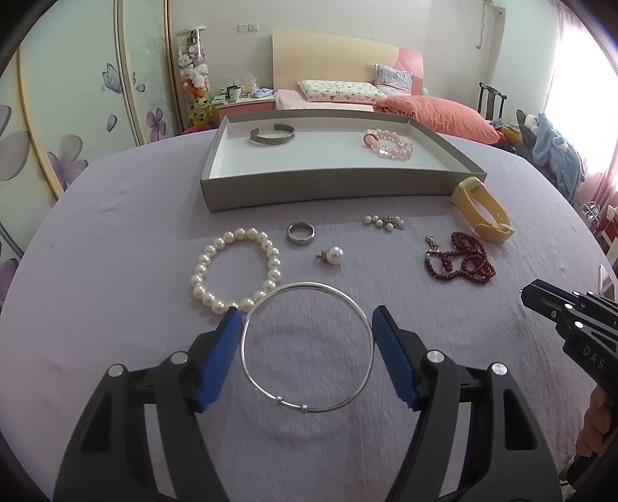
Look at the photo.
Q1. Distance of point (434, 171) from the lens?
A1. 21.1 cm

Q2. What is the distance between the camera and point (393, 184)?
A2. 21.8 cm

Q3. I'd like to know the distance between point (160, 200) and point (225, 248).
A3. 12.0 cm

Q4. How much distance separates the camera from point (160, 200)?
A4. 22.1 cm

